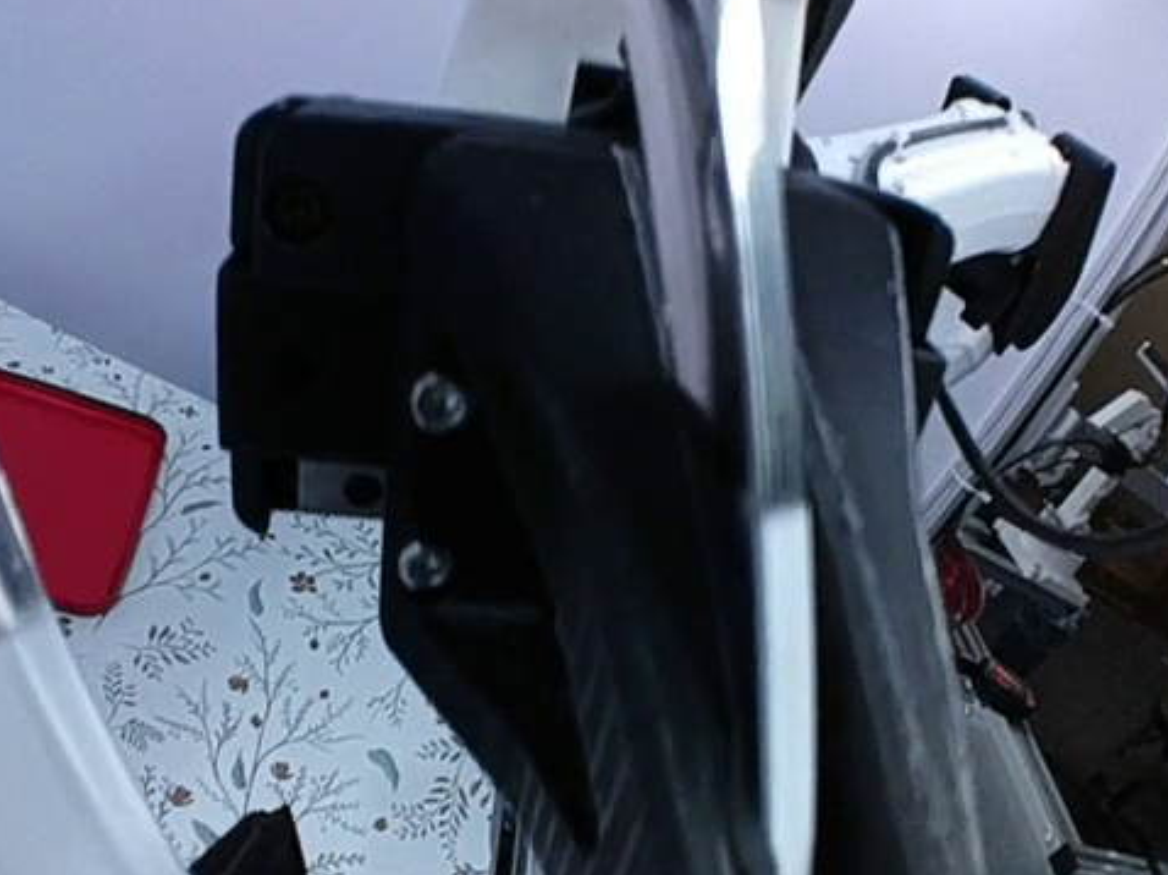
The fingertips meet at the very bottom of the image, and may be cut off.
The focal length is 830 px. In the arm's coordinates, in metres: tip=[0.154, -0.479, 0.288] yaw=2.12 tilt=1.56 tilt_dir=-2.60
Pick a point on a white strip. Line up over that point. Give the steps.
White strip: pixel (780, 670)
Spot straight below the gripper: (569, 859)
Error right in the image ≈ -0.013 m (measured parallel to the ground, though from here the point appears right of the landing spot)
Error up in the image ≈ -0.026 m (measured parallel to the ground, though from here the point appears above the landing spot)
Image right, in the arm's axes = (cos(yaw), sin(yaw)) = (cos(2.12), sin(2.12)) = (-0.522, 0.853)
Image up, in the arm's axes = (-sin(yaw), cos(yaw)) = (-0.853, -0.522)
Move = error right * image right + error up * image up = -0.013 * (-0.522, 0.853) + (-0.026) * (-0.853, -0.522) = (0.029, 0.002) m
Goal = tip + move = (0.154, -0.479) + (0.029, 0.002) = (0.183, -0.477) m
Length of the move = sqrt(0.029^2 + 0.002^2) = 0.029 m
Lined up before moving (within 0.02 m)? 0.029 >= 0.02, so no
